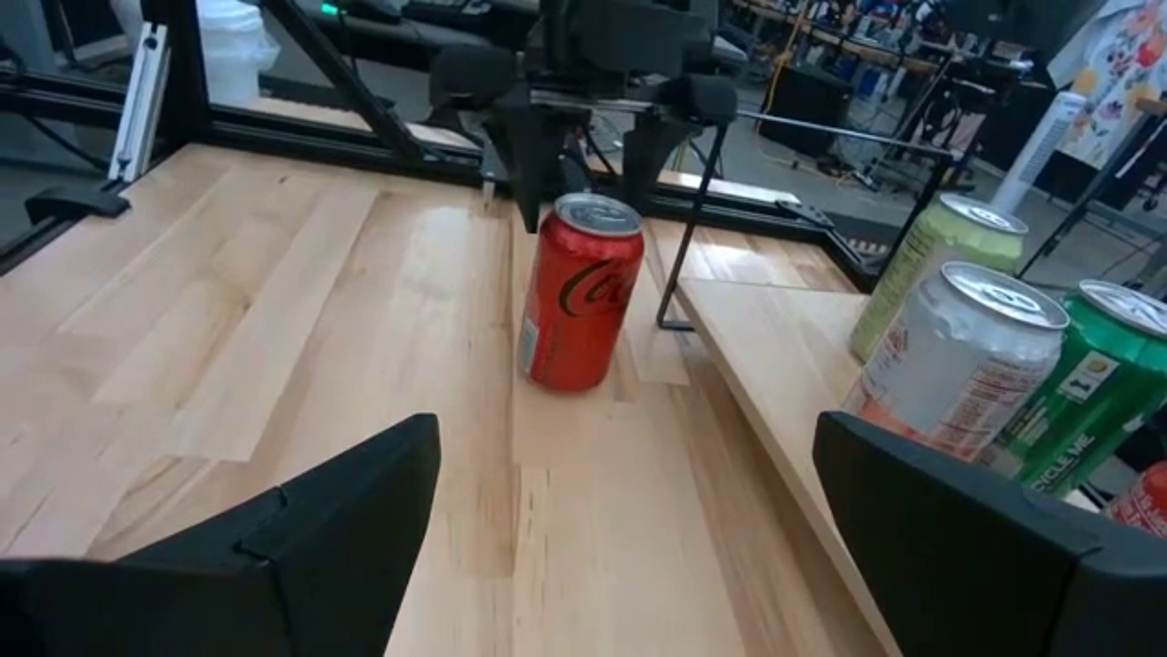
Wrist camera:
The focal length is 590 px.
Operator: open gripper how much for the red can @ (589,254)?
Robot: 0.062 meters
Operator: Now find how far the red can @ (589,254) is from the green can @ (1104,389).
Robot: 0.260 meters
Operator: How far does the red can @ (589,254) extend at its longest?
Robot: 0.130 meters
Operator: What depth would a depth sensor at the camera report for the red can @ (589,254)?
Robot: 0.340 meters
Operator: distance camera the green can @ (1104,389)
Robot: 0.273 meters
Operator: In this picture, how far from the camera is the silver can @ (967,353)?
Robot: 0.257 meters
